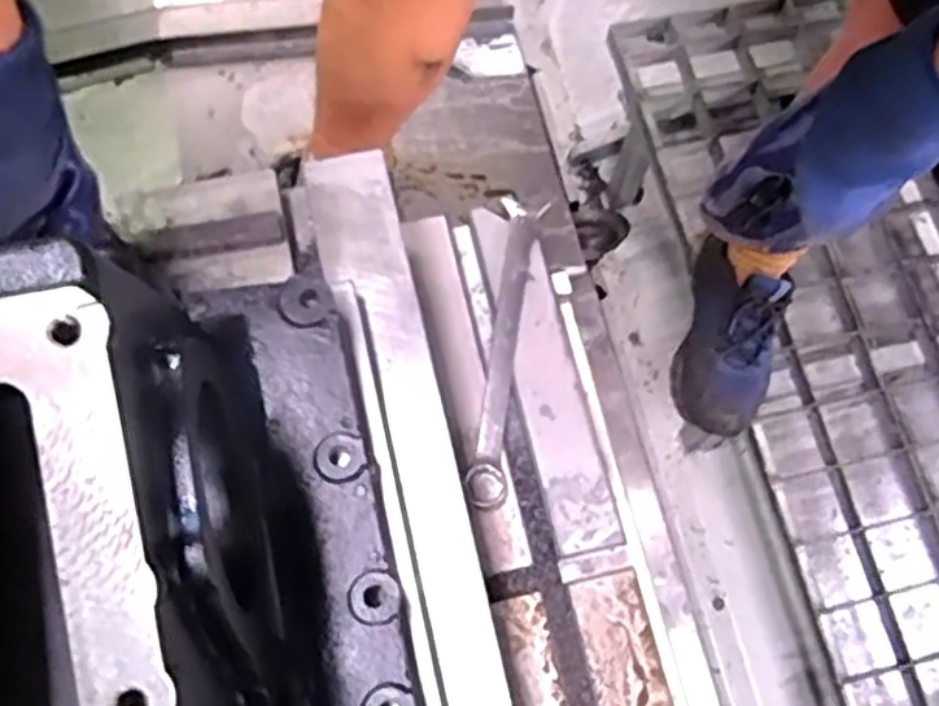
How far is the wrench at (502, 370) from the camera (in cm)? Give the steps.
Edges: (525, 209), (486, 510)
Actual span parallel to the image plane ~ 24.6 cm
Span in the image = sqrt((525 - 486)**2 + (510 - 209)**2) = 304 px
Focal length ~ 890 px
Distance from the camera = focal length * actual span / span in the image = 890 * 24.6 / 304 = 72.0 cm
